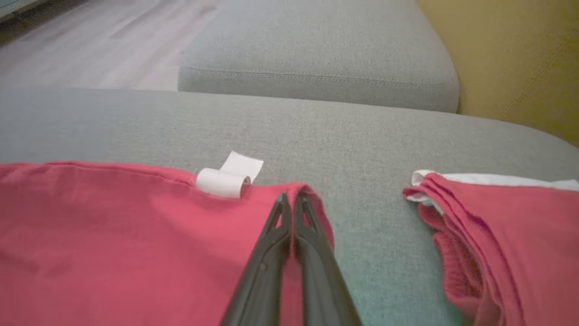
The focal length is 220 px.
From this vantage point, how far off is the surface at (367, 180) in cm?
roughly 19.0 centimetres
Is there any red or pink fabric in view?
Yes, there is reddish-pink fabric in view.
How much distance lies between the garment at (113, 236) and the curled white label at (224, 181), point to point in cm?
roughly 9.6 centimetres
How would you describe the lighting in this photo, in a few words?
Soft and fairly even
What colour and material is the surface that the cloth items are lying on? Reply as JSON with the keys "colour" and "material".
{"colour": "grey", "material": "fabric"}
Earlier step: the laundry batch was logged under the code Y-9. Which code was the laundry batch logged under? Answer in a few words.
Y-9
